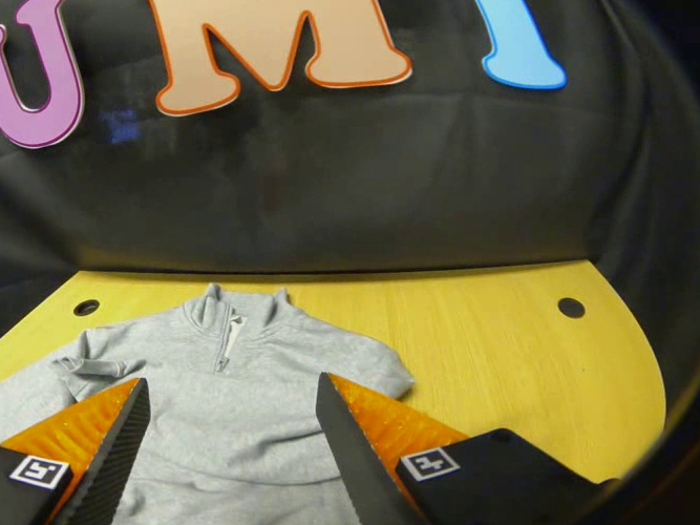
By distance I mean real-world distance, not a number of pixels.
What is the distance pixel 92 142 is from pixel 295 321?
45.8 cm

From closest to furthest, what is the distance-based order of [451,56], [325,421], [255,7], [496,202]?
[325,421] → [255,7] → [451,56] → [496,202]

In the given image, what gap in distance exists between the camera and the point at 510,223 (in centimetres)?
53.7

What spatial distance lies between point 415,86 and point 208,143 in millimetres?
321

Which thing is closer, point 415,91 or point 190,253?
point 415,91

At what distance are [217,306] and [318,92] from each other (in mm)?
395

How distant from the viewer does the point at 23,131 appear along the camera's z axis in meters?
0.330

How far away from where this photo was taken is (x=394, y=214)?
0.523m

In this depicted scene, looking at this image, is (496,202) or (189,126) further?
(496,202)

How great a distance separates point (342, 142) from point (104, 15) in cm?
43.4

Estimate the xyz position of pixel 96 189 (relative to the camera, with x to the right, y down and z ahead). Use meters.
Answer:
(-0.425, -0.144, 0.443)

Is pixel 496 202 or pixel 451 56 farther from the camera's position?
pixel 496 202

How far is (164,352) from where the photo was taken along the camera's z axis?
40.8 cm

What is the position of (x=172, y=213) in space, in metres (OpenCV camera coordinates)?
(-0.290, -0.092, 0.496)

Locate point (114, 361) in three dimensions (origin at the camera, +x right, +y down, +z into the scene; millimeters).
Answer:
(-304, 164, 359)

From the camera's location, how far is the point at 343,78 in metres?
0.404

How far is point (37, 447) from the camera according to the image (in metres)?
0.055

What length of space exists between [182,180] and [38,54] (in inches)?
14.75

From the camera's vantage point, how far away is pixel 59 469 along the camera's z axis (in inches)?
1.85

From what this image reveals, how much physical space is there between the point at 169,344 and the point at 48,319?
0.991 feet

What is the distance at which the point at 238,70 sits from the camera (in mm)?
375

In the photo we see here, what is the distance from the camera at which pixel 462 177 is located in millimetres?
494

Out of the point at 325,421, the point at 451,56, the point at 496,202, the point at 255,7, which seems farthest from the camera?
the point at 496,202
